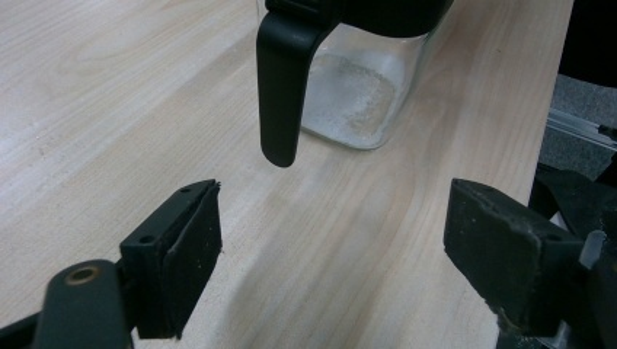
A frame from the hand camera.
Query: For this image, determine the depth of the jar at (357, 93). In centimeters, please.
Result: Estimated at 18.8cm.
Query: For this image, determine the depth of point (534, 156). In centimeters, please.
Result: Estimated at 16.8cm.
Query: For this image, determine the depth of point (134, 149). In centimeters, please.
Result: Estimated at 15.9cm.
